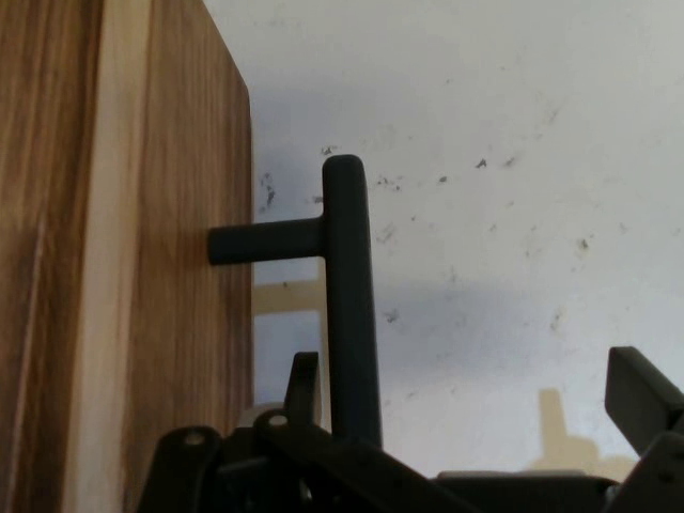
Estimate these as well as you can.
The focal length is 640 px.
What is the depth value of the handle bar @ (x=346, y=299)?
20.6 cm

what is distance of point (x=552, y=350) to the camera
25.6 cm

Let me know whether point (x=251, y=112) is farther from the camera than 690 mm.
nope

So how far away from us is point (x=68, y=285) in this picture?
15.7 cm

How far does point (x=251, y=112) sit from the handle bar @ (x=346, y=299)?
15.0 cm

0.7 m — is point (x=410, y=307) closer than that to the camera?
yep

